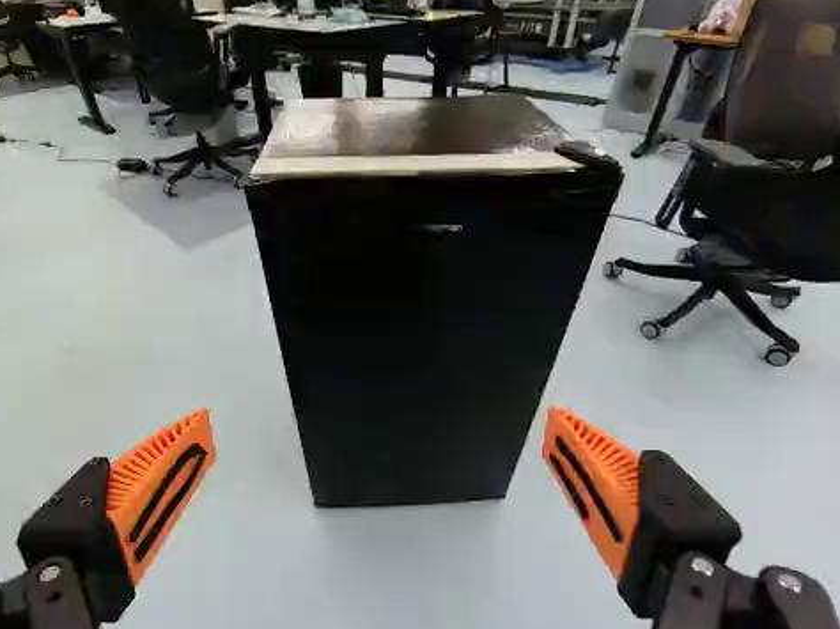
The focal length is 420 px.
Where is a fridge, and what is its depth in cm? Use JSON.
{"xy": [424, 326], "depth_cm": 66.1}
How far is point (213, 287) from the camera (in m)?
1.734
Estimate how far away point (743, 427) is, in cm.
118.0
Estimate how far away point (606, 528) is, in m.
0.132
